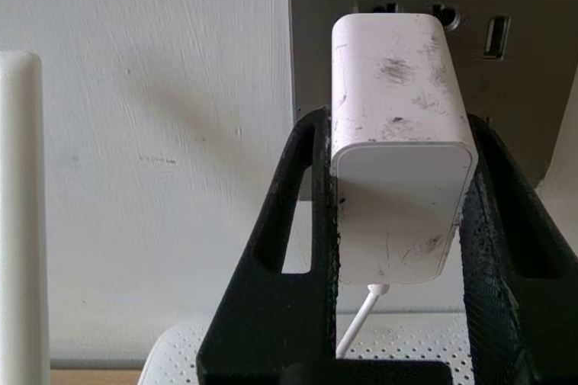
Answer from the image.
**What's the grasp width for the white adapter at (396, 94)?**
28 mm or so.

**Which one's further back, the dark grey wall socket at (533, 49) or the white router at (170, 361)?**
The white router is farther.

